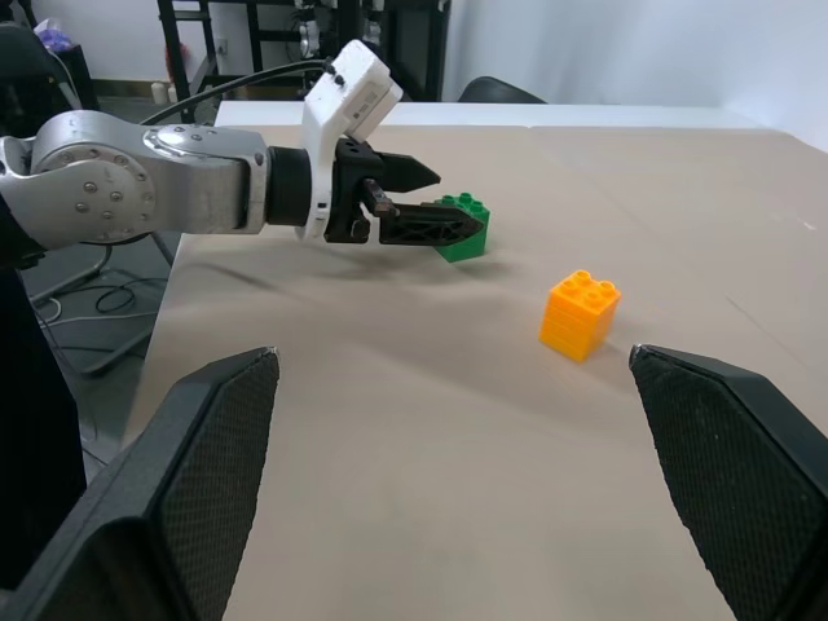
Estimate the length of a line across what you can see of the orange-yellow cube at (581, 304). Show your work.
Actual size ≈ 4.8 cm
Opposite edges: (560, 353), (593, 279)
Apparent size = sqrt((593 - 560)^2 + (353 - 279)^2) = 81 px
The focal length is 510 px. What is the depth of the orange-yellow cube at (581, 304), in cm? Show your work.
Distance = focal length * actual size / apparent size = 510 * 4.8 / 81 = 30.2 cm
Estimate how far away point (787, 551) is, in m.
0.062
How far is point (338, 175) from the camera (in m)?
0.314
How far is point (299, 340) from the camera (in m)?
0.293
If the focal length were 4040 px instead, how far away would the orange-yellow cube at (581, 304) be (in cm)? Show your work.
Distance = focal length * actual size / apparent size = 4040 * 4.8 / 81 = 239.4 cm
